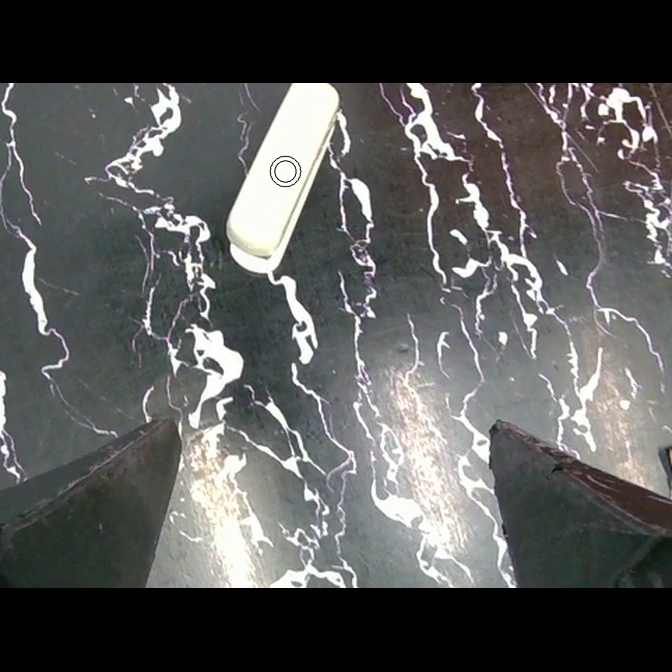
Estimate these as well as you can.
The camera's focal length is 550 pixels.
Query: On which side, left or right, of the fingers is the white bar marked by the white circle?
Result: Left for the white bar marked by the white circle.
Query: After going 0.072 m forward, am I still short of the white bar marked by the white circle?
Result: Yes.
